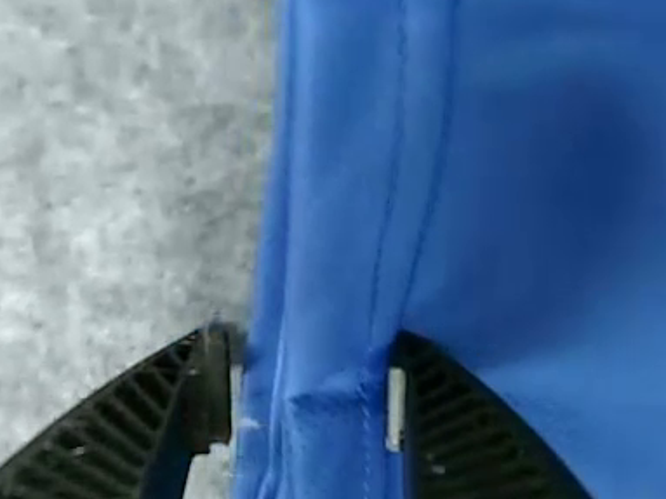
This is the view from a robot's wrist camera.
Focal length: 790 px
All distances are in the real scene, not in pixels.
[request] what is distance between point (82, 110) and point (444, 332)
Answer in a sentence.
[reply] As the crow flies, point (82, 110) to point (444, 332) is 6.6 cm.
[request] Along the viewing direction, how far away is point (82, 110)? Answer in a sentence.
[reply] Point (82, 110) lies at roughly 11.3 cm from the camera.
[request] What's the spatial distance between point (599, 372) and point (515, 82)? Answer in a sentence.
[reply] distance from point (599, 372) to point (515, 82) is roughly 5.3 cm
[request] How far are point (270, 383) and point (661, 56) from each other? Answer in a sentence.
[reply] The direct distance between point (270, 383) and point (661, 56) works out to 7.5 cm.
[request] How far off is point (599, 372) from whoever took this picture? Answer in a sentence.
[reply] Point (599, 372) sits 13.7 cm from the camera.
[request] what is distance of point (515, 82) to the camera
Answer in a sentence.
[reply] Point (515, 82) appears at a camera distance of 11.3 cm.
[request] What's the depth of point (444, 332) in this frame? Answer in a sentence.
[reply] The scene depth at point (444, 332) is 13.0 cm.
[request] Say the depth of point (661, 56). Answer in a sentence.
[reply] Relative to the camera, point (661, 56) sits at a depth of 11.3 cm.
